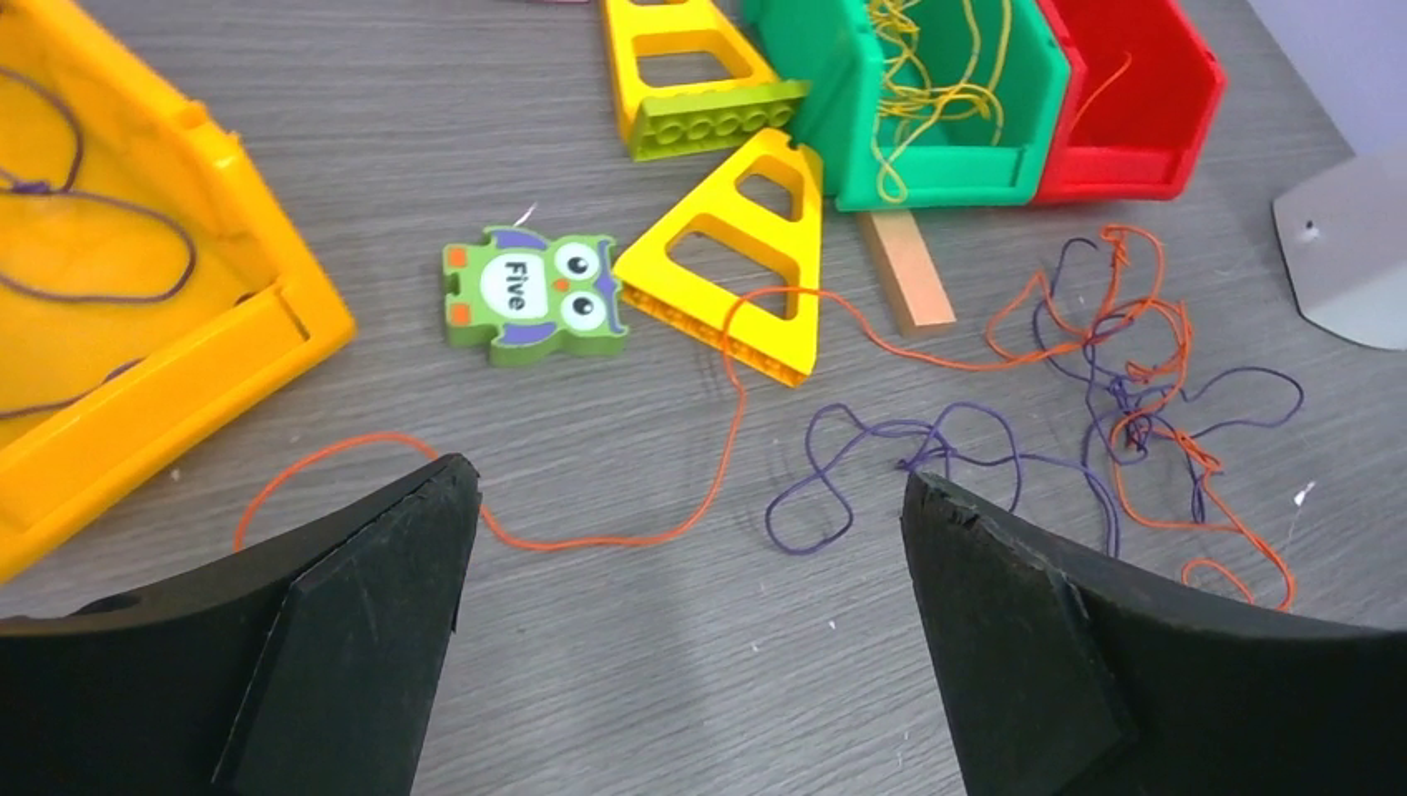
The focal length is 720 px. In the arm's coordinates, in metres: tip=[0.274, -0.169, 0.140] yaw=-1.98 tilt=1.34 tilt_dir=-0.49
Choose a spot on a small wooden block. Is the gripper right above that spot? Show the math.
Small wooden block: at (921, 307)
Spot straight below the gripper: (586, 600)
Gap right in the picture ≈ 0.151 m
Gap up in the picture ≈ 0.144 m
Picture right, in the arm's axes = (cos(yaw), sin(yaw)) = (cos(-1.98), sin(-1.98)) = (-0.398, -0.917)
Picture up, in the arm's axes = (-sin(yaw), cos(yaw)) = (0.917, -0.398)
Move = gap right × picture right + gap up × picture up = 0.151 × (-0.398, -0.917) + 0.144 × (0.917, -0.398) = (0.072, -0.196) m
Goal = tip + move = (0.274, -0.169) + (0.072, -0.196) = (0.346, -0.365) m
Distance to move = √(0.072² + (-0.196)²) = 0.209 m
Lined up (within 0.02 m)? 0.209 ≥ 0.02, so no
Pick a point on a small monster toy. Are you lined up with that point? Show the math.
Small monster toy: at (530, 286)
Spot straight below the gripper: (586, 600)
Gap right in the picture ≈ -0.034 m
Gap up in the picture ≈ 0.115 m
Picture right, in the arm's axes = (cos(yaw), sin(yaw)) = (cos(-1.98), sin(-1.98)) = (-0.398, -0.917)
Picture up, in the arm's axes = (-sin(yaw), cos(yaw)) = (0.917, -0.398)
Move = gap right × picture right + gap up × picture up = -0.034 × (-0.398, -0.917) + 0.115 × (0.917, -0.398) = (0.119, -0.015) m
Goal = tip + move = (0.274, -0.169) + (0.119, -0.015) = (0.393, -0.184) m
Distance to move = √(0.119² + (-0.015)²) = 0.120 m
Lined up (within 0.02 m)? 0.120 ≥ 0.02, so no
